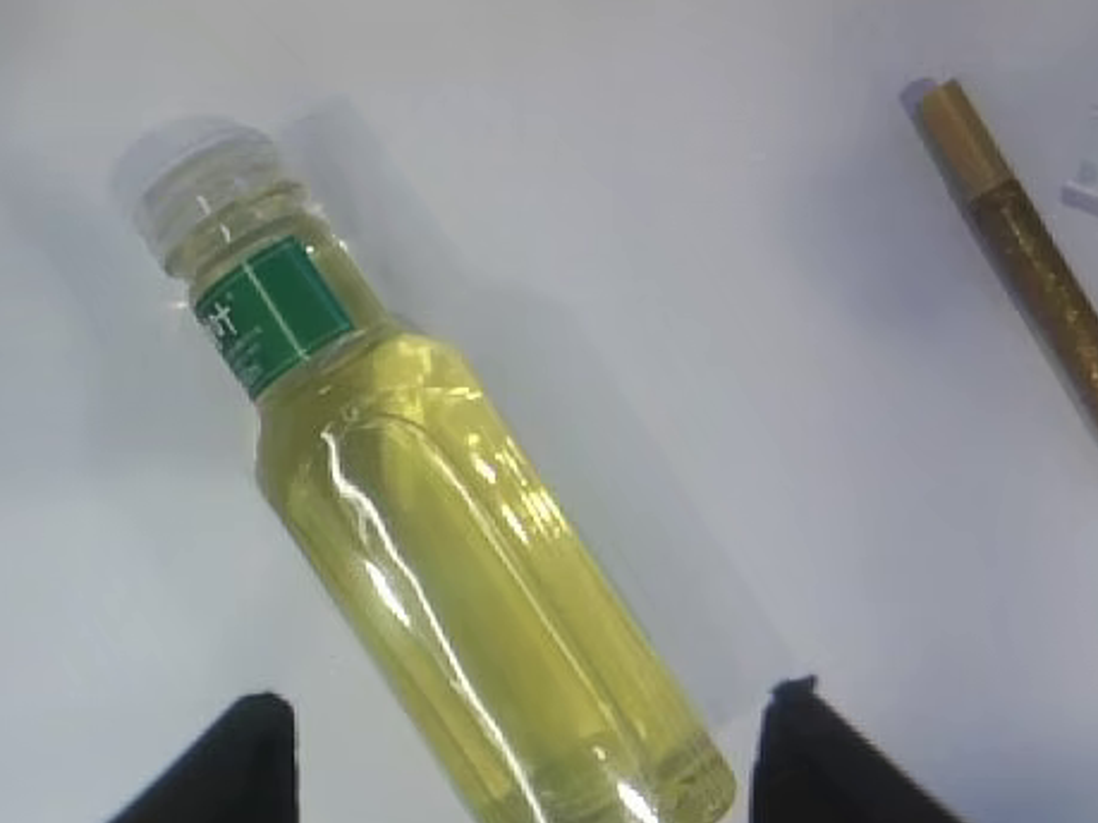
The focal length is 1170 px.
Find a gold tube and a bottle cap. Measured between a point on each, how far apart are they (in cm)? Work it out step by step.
Gold tube: pixel (998, 204), depth: about 32.8 cm
Bottle cap: pixel (185, 168), depth: about 29.1 cm
Gap across the image: about 21.6 cm
Depth gap = 32.8 - 29.1 = 3.7 cm
Total distance = sqrt(gap across the image^2 + depth gap^2) = sqrt(21.6^2 + 3.7^2) = 21.9 cm
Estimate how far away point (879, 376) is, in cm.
33.9
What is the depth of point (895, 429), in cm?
33.9
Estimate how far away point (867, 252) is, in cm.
33.9
